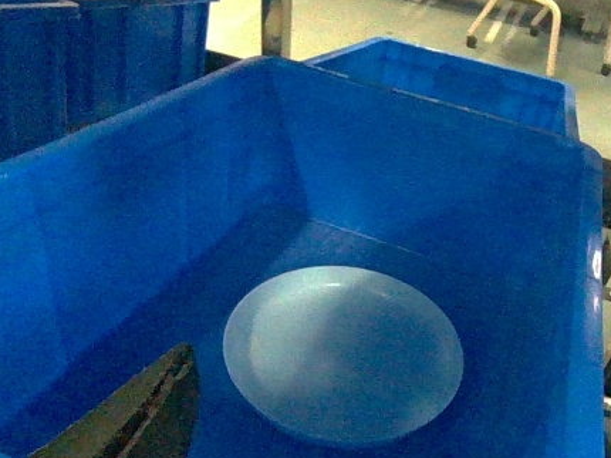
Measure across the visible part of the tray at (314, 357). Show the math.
True size ≈ 18.6 cm
Opposite edges: (223, 357), (463, 357)
Size in pixels = 463 - 223 = 240 px
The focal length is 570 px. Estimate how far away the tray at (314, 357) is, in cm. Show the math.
Distance from the camera = focal length · true size / size in pixels = 570 · 18.6 / 240 = 44.2 cm
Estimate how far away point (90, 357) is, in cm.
41.2
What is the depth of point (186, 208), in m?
0.487
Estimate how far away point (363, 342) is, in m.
0.475
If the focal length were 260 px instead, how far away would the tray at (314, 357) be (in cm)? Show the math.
Distance from the camera = focal length · true size / size in pixels = 260 · 18.6 / 240 = 20.1 cm
